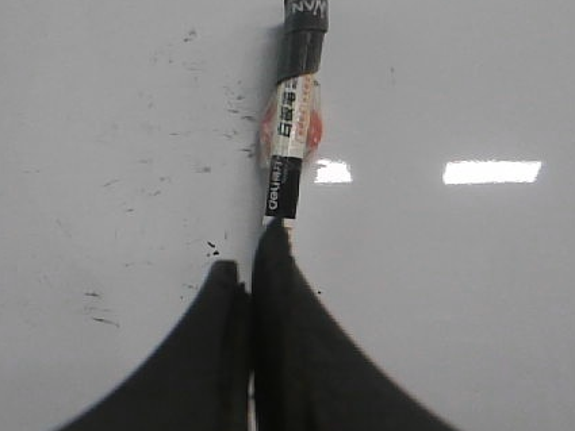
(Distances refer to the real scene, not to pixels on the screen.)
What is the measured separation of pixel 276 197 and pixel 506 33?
14.3 cm

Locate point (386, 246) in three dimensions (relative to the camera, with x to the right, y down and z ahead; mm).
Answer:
(48, 15, 329)

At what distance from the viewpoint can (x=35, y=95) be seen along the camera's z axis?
0.323 meters

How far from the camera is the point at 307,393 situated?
0.258 feet

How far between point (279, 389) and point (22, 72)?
0.932ft

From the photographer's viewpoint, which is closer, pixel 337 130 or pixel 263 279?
pixel 263 279

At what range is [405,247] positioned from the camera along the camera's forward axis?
329mm

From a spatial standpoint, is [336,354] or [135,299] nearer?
[336,354]

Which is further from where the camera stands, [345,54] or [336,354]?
[345,54]

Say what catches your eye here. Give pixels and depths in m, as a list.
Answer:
- black marker [292, 119]: 0.302 m

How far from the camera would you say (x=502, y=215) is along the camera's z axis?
32.9cm

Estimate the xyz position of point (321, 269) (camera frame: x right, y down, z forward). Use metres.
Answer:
(0.016, 0.026, 0.328)

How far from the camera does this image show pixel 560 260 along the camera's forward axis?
329 millimetres

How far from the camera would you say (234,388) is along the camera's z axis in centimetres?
8.7

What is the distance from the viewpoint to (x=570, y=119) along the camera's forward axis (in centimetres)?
32.9

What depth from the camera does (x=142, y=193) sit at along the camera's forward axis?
1.067 feet

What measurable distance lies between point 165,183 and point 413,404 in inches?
10.29

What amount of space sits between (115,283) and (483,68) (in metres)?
0.210
